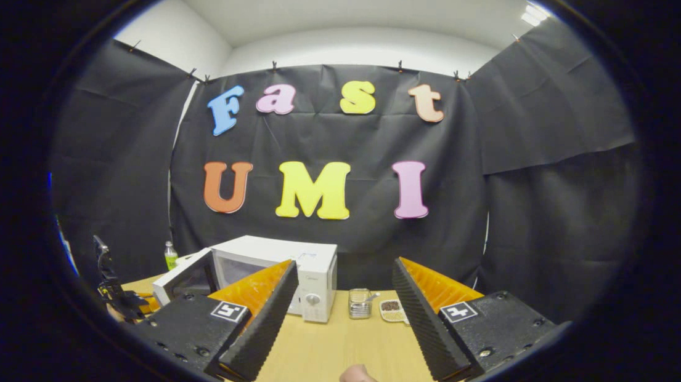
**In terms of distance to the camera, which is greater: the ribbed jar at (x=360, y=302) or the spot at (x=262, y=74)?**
The spot at (x=262, y=74)

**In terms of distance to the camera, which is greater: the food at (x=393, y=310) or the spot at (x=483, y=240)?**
The spot at (x=483, y=240)

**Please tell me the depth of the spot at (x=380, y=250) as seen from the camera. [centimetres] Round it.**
86 centimetres

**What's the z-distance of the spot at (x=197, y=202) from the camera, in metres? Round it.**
0.86 metres

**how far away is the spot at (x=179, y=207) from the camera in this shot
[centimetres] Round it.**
81 centimetres

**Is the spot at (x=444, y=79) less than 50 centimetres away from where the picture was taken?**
Nope

